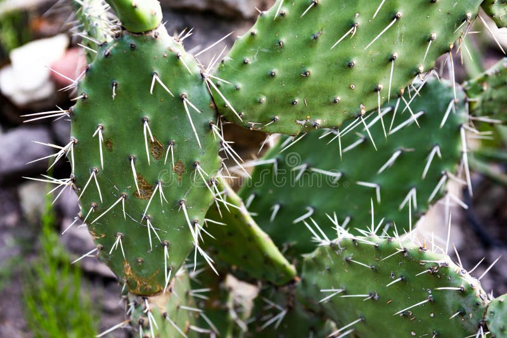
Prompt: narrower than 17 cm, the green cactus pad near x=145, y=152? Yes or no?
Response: Yes

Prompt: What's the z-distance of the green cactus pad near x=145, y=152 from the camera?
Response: It's roughly 71.0 cm from the lens.

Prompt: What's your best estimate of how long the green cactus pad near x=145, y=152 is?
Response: It's about 24.0 cm long.

